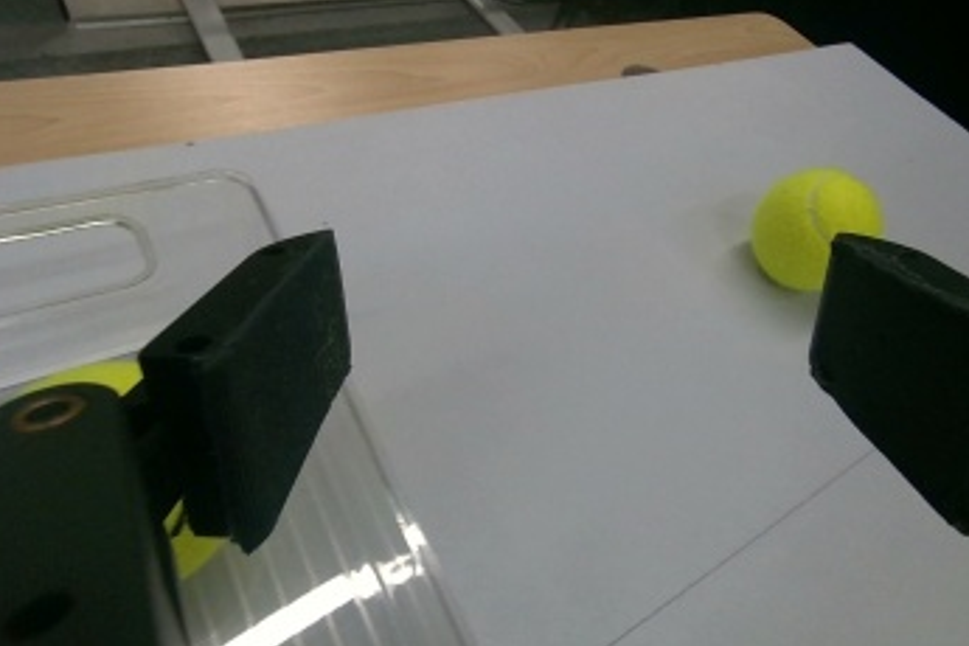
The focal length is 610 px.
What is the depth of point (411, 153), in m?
0.347
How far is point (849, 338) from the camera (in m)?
0.093
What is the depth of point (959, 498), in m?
0.076
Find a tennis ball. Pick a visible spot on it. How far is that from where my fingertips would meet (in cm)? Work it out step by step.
Where the fingertips would meet: pixel (568, 293), depth ≈ 10.8 cm
Tennis ball: pixel (821, 203), depth ≈ 30.7 cm
Forward = object depth − fingertip depth = 30.7 − 10.8 = 19.9 cm
Right of the fingertips ≈ 13.7 cm
Down from the fingertips ≈ -5.4 cm
Straight-line distance = √(forward² + right² + down²) = √(19.9² + 13.7² + (-5.4)²) = 24.8 cm
